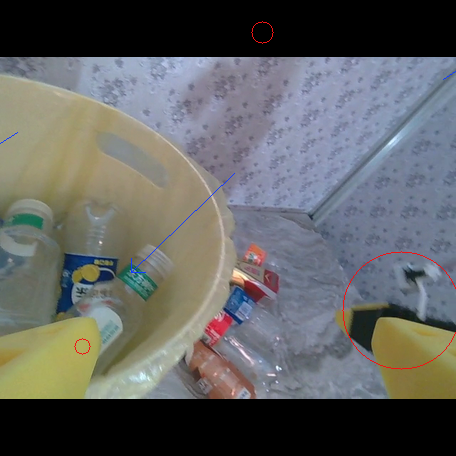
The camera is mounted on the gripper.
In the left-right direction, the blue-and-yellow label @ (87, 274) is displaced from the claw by 155 millimetres to the left.
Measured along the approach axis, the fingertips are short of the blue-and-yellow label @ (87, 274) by 172 millimetres.
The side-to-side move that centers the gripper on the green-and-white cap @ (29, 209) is 207 millimetres to the left.
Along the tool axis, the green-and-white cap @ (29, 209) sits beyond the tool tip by 189 millimetres.
